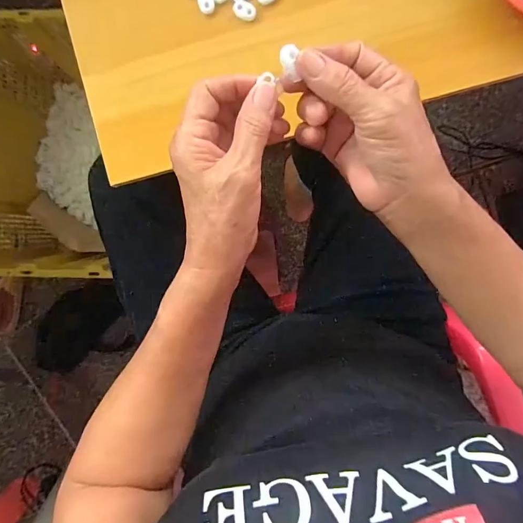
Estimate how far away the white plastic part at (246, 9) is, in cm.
35.3
